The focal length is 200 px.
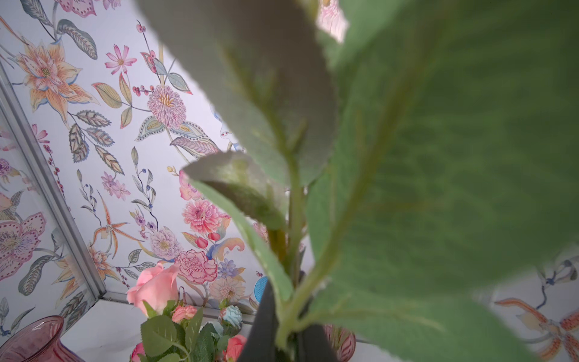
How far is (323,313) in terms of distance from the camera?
0.230 feet

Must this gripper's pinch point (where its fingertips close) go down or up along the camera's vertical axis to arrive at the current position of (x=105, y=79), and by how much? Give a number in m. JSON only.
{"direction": "up", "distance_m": 0.265}

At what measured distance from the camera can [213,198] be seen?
88 mm

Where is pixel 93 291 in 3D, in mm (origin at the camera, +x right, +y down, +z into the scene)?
(-710, 413, 759)

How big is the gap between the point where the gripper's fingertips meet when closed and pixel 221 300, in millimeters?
709

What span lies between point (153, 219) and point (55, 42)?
469 millimetres

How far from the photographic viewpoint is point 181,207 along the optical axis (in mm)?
583

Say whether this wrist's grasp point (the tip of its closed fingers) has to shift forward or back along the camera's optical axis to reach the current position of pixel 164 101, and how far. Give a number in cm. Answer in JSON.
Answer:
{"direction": "forward", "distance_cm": 39.2}

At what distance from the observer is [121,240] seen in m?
0.678

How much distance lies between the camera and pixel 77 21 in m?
0.457

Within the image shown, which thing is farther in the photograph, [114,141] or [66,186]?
[66,186]

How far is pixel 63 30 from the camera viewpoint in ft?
1.543

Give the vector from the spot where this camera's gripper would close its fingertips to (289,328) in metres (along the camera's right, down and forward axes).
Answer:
(0.001, -0.003, -0.028)

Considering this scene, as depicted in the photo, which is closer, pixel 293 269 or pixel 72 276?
pixel 293 269

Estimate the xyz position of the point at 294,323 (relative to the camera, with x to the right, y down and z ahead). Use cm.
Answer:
(0.4, 4.6, 6.7)

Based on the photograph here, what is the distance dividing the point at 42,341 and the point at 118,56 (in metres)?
0.591

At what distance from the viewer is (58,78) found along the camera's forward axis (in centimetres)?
51.5

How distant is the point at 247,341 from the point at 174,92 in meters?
0.532

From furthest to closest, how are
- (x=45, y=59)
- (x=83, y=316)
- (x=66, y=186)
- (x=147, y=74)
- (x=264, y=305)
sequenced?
(x=83, y=316), (x=66, y=186), (x=45, y=59), (x=147, y=74), (x=264, y=305)

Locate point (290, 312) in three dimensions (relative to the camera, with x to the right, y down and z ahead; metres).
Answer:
(0.003, 0.045, 0.069)

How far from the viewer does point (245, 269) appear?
612mm

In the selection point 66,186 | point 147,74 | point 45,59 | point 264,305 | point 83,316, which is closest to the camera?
point 264,305

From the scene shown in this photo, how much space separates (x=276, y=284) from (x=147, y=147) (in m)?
0.593

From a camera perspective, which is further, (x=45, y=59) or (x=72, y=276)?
(x=72, y=276)

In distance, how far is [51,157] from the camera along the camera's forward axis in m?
0.609

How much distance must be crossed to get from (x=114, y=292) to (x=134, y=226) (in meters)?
0.351

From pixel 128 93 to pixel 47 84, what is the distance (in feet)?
0.788
